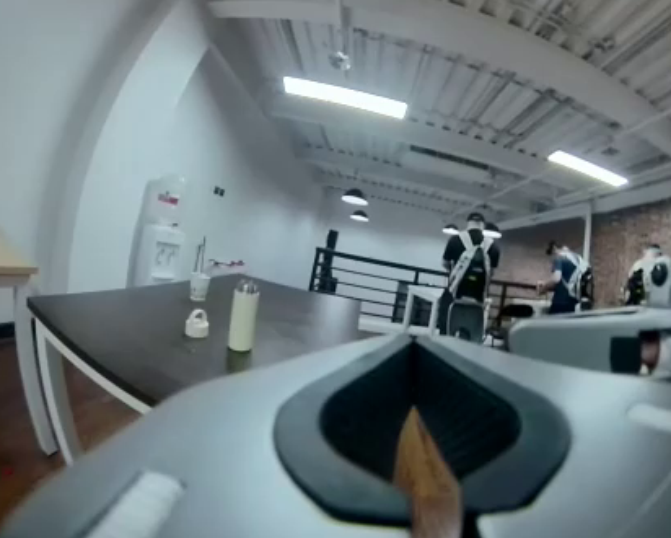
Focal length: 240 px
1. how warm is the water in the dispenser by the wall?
Can't tell the water's temperature from a photo.
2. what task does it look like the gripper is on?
unclear, maybe handling the open bottle and its cap
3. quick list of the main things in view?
table, pale green bottle, white cap, cup, water dispenser, people with backpacks, railing, lamps
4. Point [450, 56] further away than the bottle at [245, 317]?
yes
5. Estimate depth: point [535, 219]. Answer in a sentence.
Along the camera's viewing axis, point [535, 219] is 366 centimeters out.
